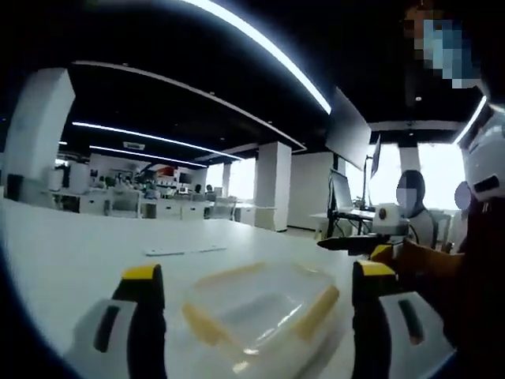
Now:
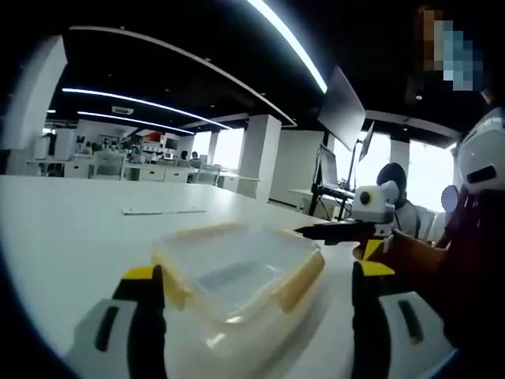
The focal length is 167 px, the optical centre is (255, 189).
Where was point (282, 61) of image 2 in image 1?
[284, 87]
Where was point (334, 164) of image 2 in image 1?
[347, 187]
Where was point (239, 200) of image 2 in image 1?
[257, 234]
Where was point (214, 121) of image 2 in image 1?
[225, 153]
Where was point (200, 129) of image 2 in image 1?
[212, 162]
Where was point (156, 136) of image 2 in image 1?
[169, 171]
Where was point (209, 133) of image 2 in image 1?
[221, 165]
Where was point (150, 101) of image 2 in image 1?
[160, 136]
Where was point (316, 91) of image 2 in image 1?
[320, 113]
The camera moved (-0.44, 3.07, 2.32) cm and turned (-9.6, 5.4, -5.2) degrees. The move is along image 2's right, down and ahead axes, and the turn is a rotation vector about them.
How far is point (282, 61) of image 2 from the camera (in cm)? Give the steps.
In image 1: (284, 87)
Lens distortion: too large to triangulate
Depth by eye ≈ 232.1 cm
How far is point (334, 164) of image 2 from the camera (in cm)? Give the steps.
In image 1: (347, 187)
Lens distortion: too large to triangulate
Depth by eye ≈ 107.8 cm
